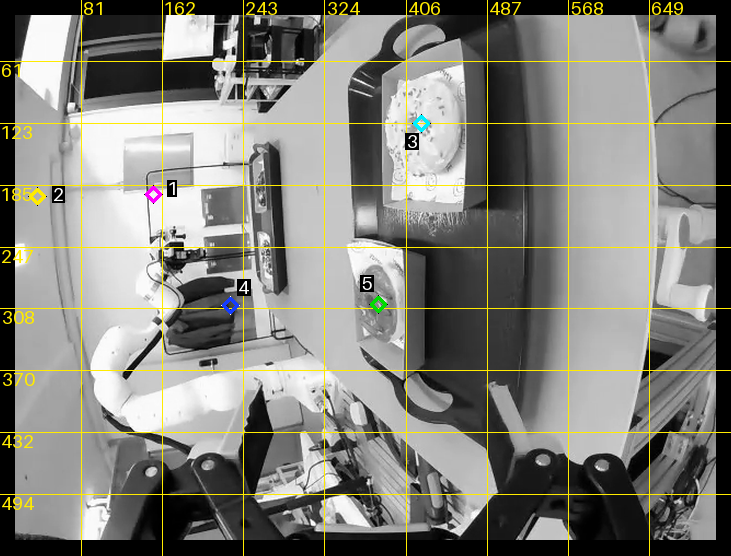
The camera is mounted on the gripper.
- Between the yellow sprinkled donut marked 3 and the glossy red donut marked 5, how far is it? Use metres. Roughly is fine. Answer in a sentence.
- I get 0.2 metres.
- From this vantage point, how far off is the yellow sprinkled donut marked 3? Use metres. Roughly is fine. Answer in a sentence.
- The depth is 0.3 metres.
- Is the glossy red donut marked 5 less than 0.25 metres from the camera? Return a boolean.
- False
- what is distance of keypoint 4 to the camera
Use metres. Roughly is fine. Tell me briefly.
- Roughly 4.3 metres.
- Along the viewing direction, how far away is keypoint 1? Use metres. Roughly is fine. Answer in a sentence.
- It's roughly 3.8 metres from the lens.
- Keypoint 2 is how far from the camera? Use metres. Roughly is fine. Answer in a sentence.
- It's roughly 2.7 metres from the lens.
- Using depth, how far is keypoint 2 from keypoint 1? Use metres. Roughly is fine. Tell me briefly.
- Around 1.3 metres, point to point.
